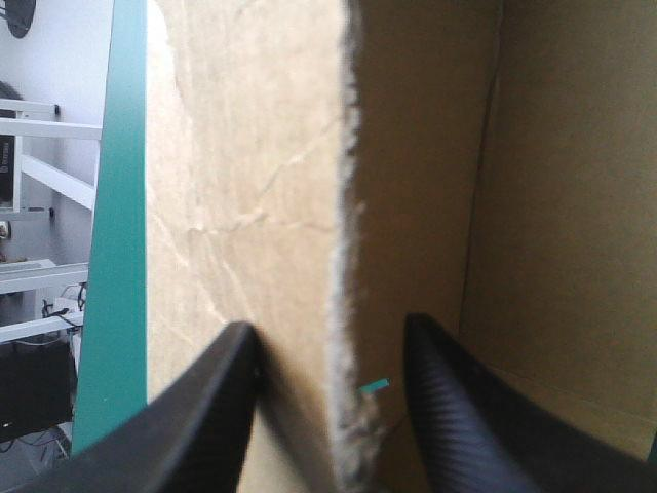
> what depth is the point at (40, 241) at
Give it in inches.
about 107 in
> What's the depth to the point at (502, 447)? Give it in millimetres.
about 66 mm
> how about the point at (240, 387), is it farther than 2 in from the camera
yes
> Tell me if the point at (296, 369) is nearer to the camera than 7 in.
yes
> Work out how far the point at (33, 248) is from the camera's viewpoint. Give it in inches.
about 110 in
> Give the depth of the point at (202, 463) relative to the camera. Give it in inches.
about 3 in
